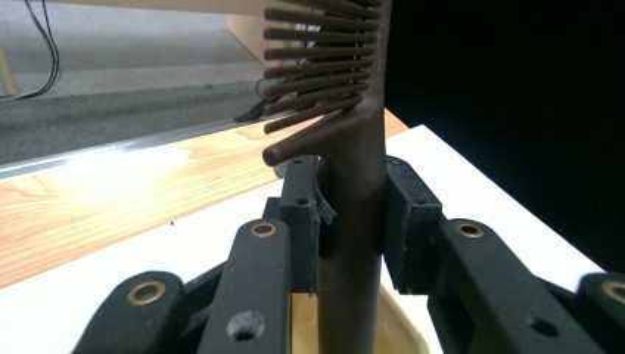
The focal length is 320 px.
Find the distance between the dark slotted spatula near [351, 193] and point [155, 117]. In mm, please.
1401 mm
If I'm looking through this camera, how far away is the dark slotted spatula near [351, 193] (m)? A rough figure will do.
0.09 m
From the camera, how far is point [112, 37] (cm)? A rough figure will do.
158 cm
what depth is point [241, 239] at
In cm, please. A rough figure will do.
7 cm
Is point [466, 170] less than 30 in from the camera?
yes
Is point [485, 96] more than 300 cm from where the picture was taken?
no
